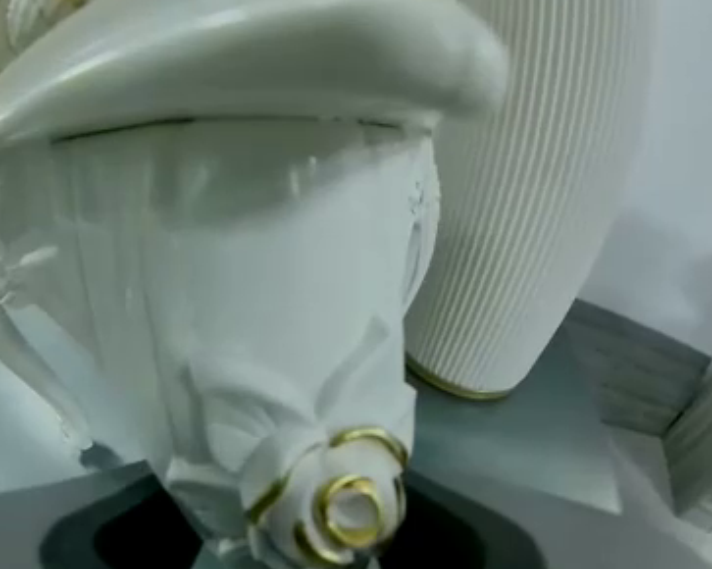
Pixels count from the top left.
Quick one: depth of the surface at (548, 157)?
31.9cm
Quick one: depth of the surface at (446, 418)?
46.6cm
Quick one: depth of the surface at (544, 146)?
31.5cm
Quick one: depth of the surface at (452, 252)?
43.2cm
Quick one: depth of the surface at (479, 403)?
50.5cm
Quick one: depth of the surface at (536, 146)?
31.9cm
